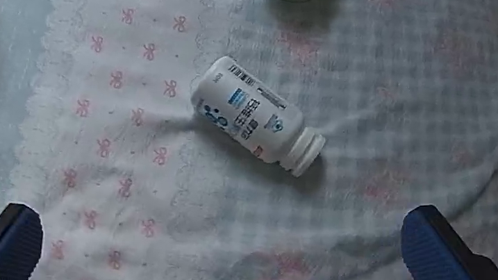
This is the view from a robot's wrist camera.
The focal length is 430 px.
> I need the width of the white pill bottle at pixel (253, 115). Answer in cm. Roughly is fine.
5 centimeters
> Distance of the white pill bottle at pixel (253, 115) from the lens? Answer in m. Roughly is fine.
0.32 meters
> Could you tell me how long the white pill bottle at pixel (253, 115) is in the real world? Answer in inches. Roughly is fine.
4 inches
